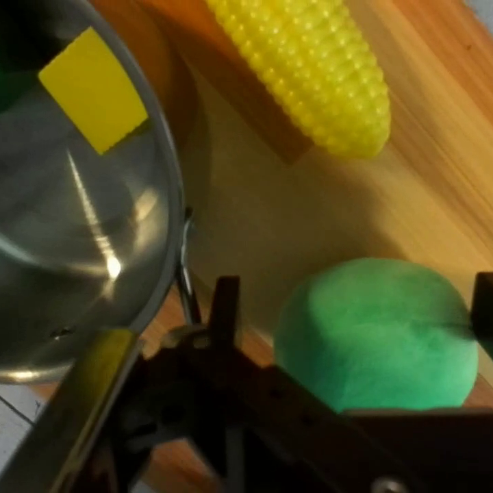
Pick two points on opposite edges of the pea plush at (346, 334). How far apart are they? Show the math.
Real size: about 6.4 cm
Edges: (273, 336), (471, 332)
Apparent size = sqrt((471 - 273)^2 + (336 - 332)^2) = 198 px
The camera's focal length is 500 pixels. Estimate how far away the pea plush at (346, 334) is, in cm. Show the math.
Depth = focal length * real size / apparent size = 500 * 6.4 / 198 = 16.2 cm
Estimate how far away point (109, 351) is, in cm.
10.9
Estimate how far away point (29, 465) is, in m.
0.08
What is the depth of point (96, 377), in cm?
10.1
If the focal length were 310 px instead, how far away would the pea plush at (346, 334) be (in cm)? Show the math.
Depth = focal length * real size / apparent size = 310 * 6.4 / 198 = 10.0 cm
